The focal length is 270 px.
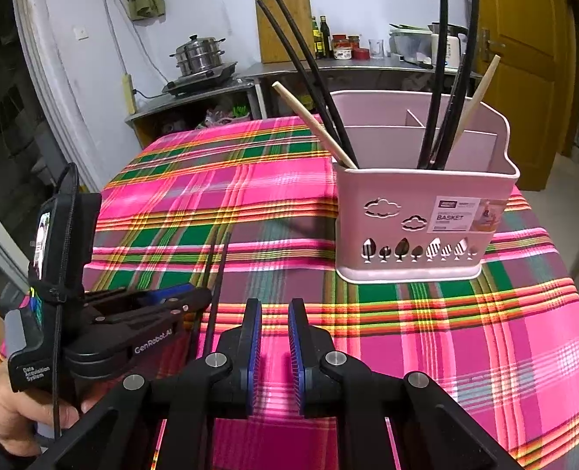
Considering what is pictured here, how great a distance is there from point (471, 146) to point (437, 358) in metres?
0.17

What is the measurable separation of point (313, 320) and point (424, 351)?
95 mm

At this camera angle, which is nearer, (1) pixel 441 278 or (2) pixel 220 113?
(1) pixel 441 278

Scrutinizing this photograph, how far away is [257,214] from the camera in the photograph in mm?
322

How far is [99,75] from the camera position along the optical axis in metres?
0.92

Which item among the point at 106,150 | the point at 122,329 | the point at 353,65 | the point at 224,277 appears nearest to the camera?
the point at 122,329

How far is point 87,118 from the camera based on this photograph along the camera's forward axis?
3.044 feet

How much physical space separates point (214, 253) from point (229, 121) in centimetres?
111.5

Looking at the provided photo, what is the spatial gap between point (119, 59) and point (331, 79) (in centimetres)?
120.1

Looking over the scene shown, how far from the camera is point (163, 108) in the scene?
1.15m

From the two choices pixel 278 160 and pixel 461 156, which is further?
pixel 278 160

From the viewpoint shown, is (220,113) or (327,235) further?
(220,113)

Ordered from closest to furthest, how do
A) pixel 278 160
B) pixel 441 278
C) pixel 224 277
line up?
pixel 441 278
pixel 224 277
pixel 278 160

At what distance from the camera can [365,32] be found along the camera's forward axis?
3.873 ft

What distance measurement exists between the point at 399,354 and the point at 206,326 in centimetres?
16.3

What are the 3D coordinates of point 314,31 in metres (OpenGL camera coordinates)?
(0.161, 1.144, -1.187)

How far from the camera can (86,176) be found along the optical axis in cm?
108.4

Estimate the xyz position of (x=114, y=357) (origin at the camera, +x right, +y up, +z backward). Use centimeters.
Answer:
(-9.0, -6.4, -10.6)

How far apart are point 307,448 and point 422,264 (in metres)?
0.17

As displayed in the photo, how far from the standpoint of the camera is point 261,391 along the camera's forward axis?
0.562 ft

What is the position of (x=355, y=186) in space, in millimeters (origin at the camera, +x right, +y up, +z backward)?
(43, 32, -170)

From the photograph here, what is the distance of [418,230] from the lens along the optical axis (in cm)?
18.8

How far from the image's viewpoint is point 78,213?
0.11m
